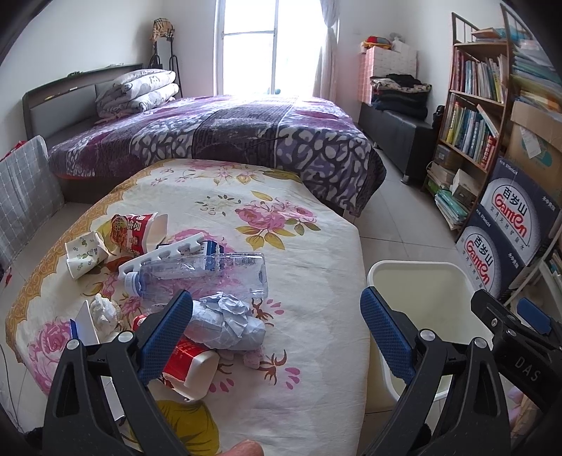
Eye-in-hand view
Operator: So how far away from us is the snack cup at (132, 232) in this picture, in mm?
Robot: 283 mm
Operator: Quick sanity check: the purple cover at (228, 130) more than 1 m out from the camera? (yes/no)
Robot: No
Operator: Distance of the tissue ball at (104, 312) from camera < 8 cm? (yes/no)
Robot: No
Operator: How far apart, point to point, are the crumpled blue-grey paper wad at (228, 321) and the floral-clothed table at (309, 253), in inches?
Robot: 6.9 in
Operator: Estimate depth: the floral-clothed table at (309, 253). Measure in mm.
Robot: 322 mm
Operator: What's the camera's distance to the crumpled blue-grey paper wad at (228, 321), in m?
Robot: 0.183 m
